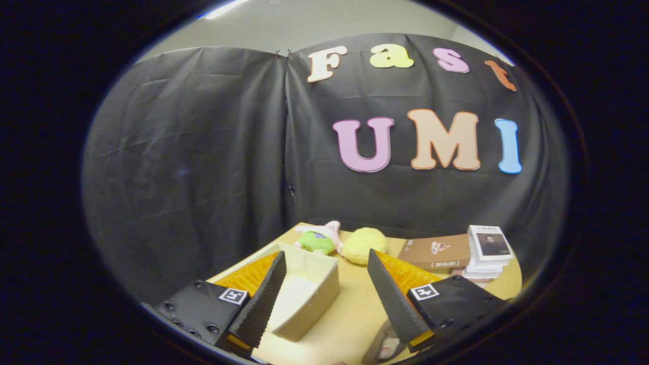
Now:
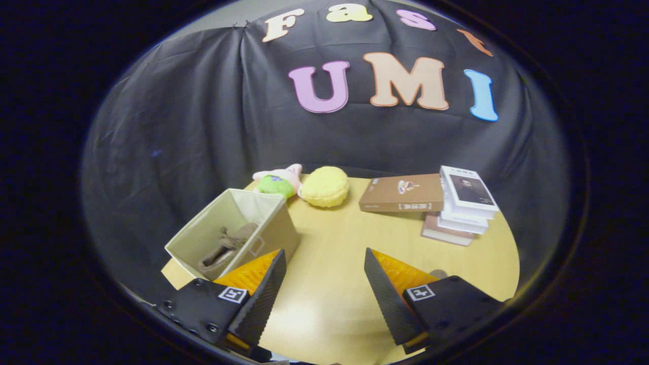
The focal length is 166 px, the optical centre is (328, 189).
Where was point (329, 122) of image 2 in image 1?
[370, 182]
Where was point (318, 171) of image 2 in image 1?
[360, 232]
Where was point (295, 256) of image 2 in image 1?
[333, 304]
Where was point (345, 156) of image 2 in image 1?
[383, 217]
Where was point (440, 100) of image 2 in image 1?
[473, 159]
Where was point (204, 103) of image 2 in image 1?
[248, 142]
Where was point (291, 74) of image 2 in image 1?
[335, 126]
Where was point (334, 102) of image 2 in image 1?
[376, 162]
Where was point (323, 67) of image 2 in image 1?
[368, 122]
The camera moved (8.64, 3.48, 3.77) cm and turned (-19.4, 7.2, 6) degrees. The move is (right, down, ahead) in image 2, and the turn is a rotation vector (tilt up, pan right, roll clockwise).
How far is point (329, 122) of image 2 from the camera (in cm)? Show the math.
In image 1: (370, 182)
Lens distortion: too large to triangulate
Depth ≈ 73.7 cm
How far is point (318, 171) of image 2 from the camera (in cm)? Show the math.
In image 1: (360, 232)
Lens distortion: too large to triangulate
Depth ≈ 59.1 cm
